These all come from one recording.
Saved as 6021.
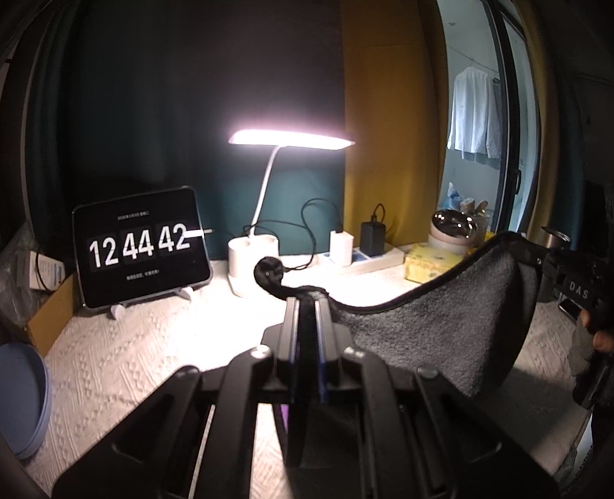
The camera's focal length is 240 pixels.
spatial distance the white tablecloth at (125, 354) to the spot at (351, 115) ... 559 mm
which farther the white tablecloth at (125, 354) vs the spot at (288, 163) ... the spot at (288, 163)
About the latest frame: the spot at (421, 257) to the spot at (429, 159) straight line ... 237 mm
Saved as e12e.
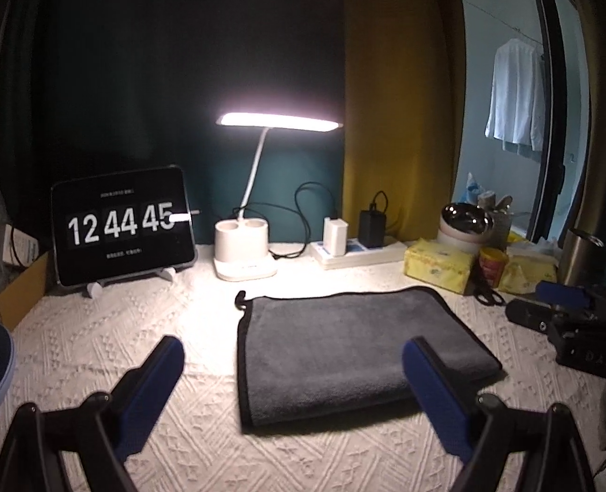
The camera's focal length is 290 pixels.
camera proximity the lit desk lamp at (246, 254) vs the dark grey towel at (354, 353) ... the dark grey towel
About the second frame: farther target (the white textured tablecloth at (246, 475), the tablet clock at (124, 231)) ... the tablet clock
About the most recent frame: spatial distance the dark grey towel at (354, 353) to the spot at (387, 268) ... 256 mm
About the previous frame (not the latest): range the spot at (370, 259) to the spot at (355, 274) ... 51 mm
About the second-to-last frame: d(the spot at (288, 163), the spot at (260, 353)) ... 390 mm
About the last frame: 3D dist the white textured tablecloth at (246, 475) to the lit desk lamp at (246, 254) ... 358 mm
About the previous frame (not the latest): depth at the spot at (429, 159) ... 467 mm
